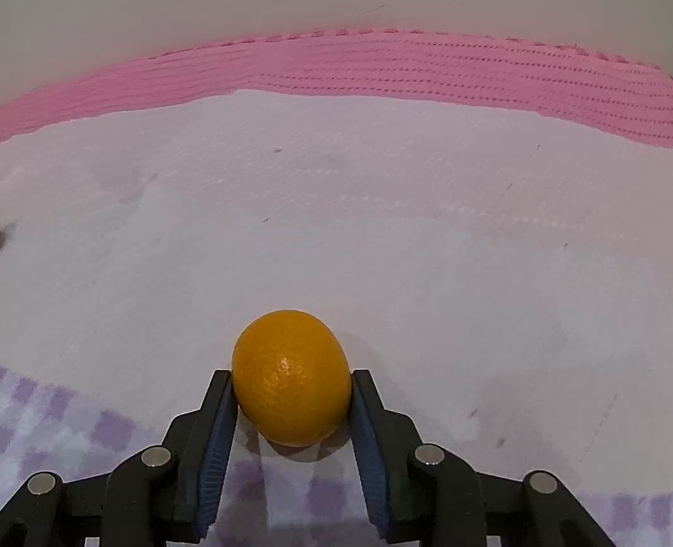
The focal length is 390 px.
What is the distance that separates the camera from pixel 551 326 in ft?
0.454

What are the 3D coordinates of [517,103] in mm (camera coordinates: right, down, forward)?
(137, -124, 248)

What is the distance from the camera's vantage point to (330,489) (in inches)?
4.29

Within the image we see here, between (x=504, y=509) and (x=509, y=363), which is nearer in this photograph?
(x=504, y=509)

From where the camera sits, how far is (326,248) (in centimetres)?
17.1

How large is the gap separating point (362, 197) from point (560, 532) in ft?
0.540

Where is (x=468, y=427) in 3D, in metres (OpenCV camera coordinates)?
(0.045, 0.050, 0.118)

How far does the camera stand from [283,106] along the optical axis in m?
0.257

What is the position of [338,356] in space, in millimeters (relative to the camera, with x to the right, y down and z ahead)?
(1, 24, 112)

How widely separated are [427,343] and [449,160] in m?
0.114

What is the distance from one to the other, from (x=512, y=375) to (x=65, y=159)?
1.103ft

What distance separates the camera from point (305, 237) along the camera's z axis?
0.175 m

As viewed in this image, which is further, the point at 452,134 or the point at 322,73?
the point at 322,73

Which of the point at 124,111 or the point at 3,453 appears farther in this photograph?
the point at 124,111

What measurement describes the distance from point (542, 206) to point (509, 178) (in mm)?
25

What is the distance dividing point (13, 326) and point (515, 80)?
0.386 meters

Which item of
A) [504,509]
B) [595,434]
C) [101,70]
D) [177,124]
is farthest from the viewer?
[101,70]

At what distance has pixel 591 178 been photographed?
0.193 metres

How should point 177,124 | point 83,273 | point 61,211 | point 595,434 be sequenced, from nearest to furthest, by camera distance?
point 595,434, point 83,273, point 61,211, point 177,124

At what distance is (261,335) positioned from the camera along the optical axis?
0.361ft

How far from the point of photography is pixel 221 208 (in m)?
0.189

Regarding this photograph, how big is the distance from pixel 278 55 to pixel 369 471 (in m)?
0.354

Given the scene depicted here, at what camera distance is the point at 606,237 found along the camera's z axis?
16.5 centimetres
